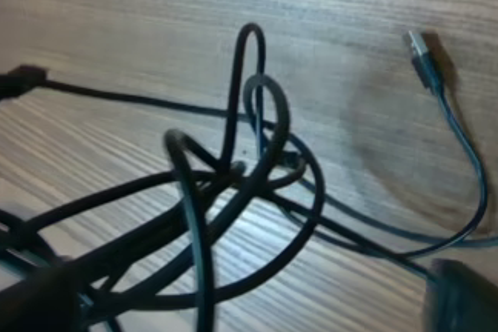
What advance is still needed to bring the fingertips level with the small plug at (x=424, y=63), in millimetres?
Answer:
152 millimetres or so.
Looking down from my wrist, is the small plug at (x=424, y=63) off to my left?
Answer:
no
